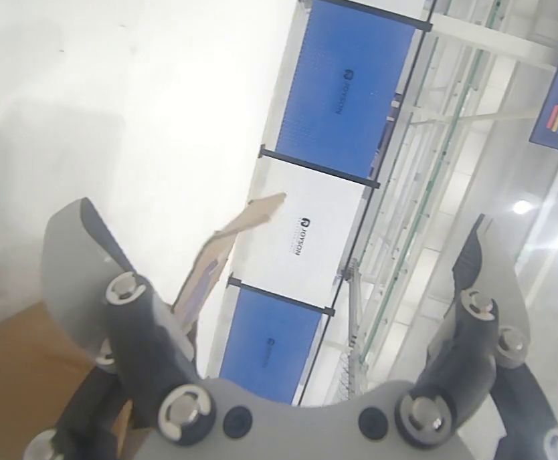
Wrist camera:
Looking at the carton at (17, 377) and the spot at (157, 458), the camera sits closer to the spot at (157, 458).
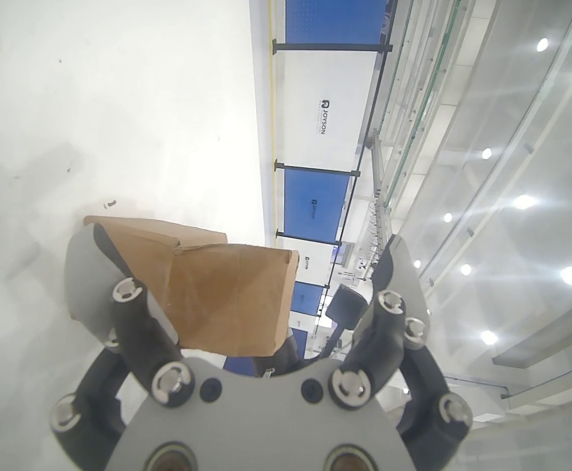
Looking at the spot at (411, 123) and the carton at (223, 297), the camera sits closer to the carton at (223, 297).
